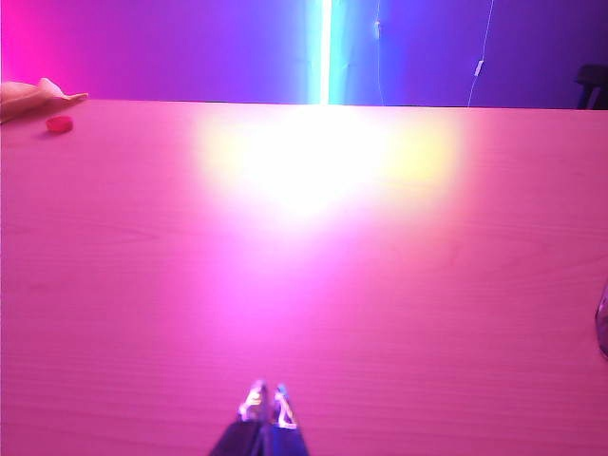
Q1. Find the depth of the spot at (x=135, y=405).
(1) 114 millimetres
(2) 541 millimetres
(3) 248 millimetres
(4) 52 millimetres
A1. 3

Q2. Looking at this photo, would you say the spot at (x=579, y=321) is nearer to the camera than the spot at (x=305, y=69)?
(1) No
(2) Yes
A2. 2

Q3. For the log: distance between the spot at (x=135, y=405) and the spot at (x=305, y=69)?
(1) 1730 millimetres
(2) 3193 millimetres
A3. 1

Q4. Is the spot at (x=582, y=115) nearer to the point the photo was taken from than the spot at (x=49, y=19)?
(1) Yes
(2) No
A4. 1

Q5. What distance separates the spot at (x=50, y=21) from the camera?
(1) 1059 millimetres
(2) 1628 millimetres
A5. 2

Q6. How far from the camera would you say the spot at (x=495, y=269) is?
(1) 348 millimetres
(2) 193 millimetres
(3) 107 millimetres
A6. 1

